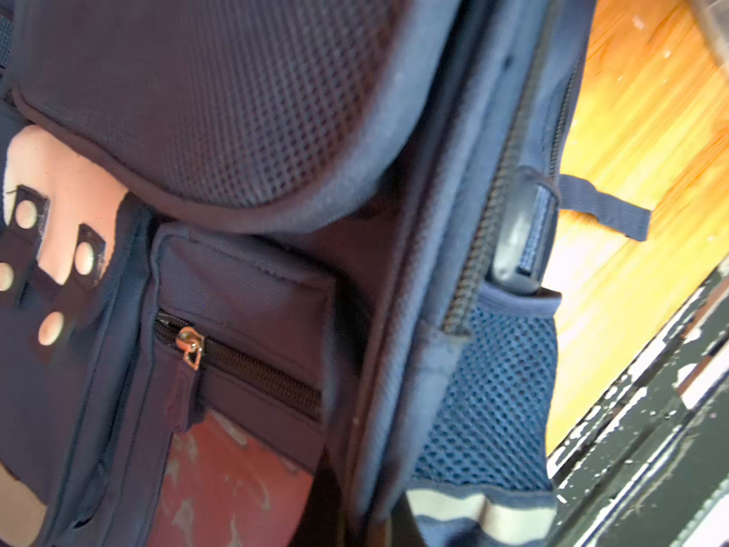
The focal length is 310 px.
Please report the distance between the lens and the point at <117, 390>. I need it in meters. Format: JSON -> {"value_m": 0.130}
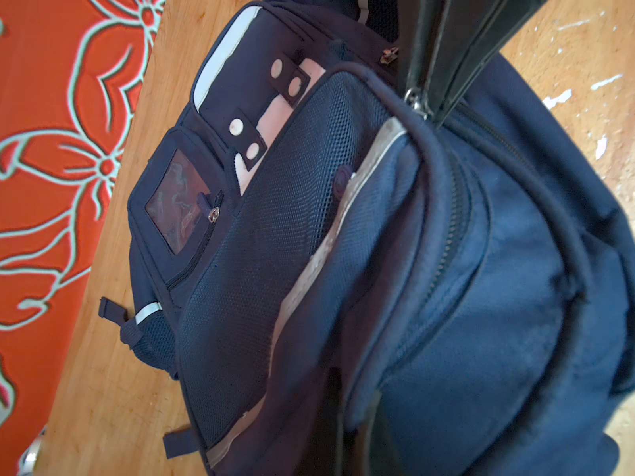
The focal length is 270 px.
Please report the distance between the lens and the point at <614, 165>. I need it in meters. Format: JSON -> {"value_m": 0.168}
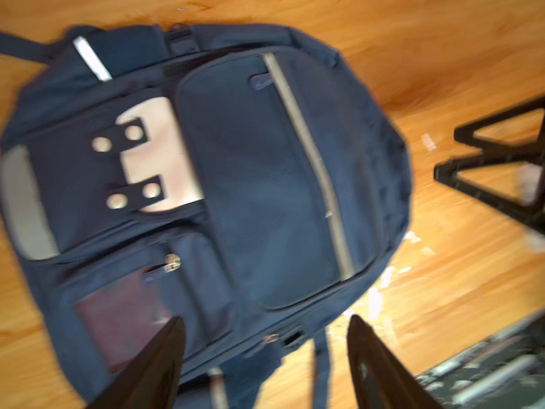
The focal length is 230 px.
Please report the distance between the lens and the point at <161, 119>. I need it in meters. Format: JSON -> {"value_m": 0.237}
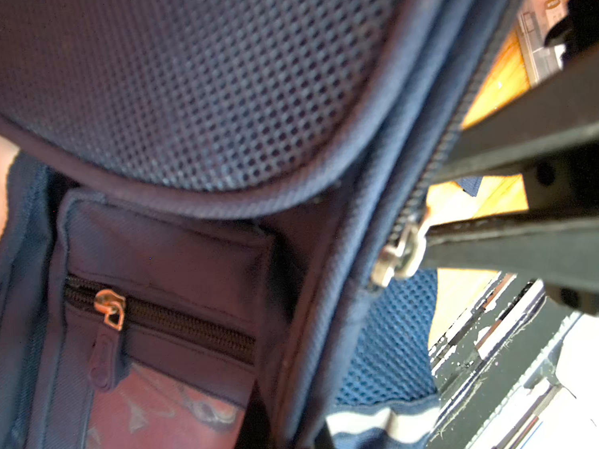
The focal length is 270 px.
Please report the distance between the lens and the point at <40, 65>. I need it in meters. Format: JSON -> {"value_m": 0.069}
